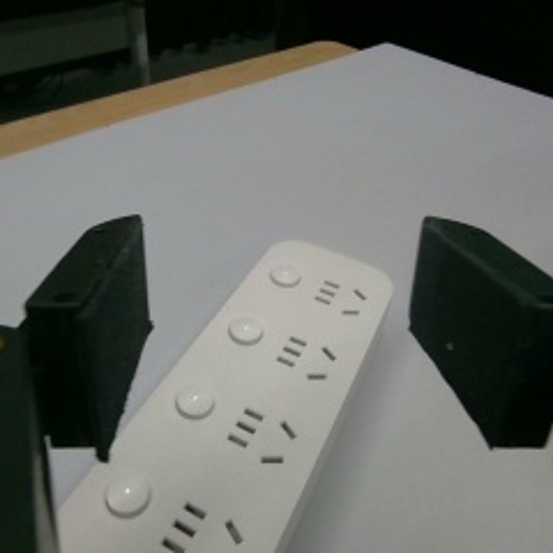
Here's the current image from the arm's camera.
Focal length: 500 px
Please work out how wide the round button at (127, 491) is. Report lengths in m.
0.014 m

What's the range from the camera to the power strip at (201, 489)?
Options: 0.083 m | 0.171 m | 0.355 m | 0.040 m
0.171 m

